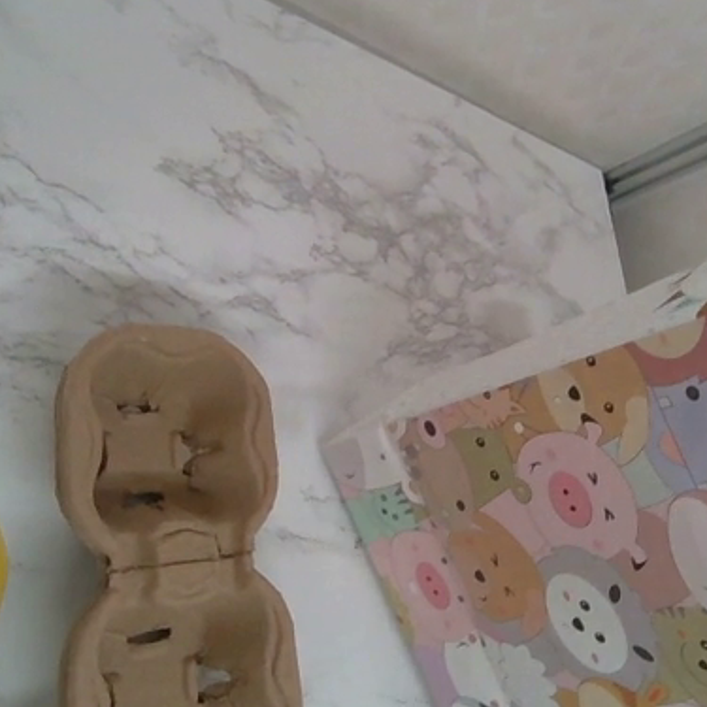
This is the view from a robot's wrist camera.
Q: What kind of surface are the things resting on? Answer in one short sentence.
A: They are on a white surface with a grey marble pattern.
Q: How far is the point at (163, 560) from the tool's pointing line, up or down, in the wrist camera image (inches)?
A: 7.0 inches down
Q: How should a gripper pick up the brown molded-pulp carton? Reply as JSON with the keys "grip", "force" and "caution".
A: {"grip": "close on the outer sides of one of its rounded sections", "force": "light", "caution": "the material can crush or tear, and the carton may bend at the crease"}
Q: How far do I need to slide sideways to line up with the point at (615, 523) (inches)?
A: 4.2 inches to the right
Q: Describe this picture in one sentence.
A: An open brown molded-pulp carton sits on a white marble-patterned surface beside an item covered in colourful cartoon animals, with a bit of something yellow at the left edge.
